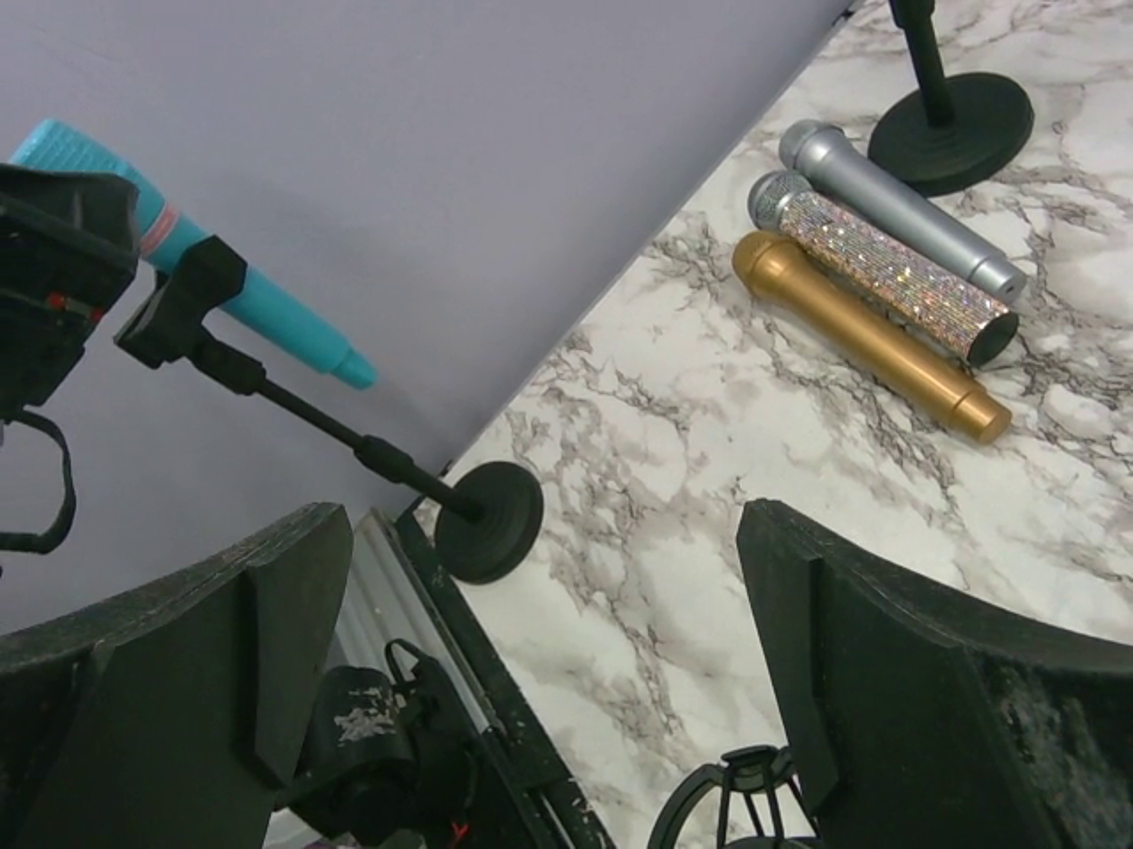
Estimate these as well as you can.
Vertically in the image, from the gold mic to the stand at pixel (965, 124): up or down?

Up

Holding the camera still, in which sideways direction must the gold mic be moved to be centred in the image?

Left

is the microphone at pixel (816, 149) more than 0.8in across
Reply YES or NO.

YES

Toward the stand at pixel (965, 124): must the gold mic shift left or right in the frame?

Right

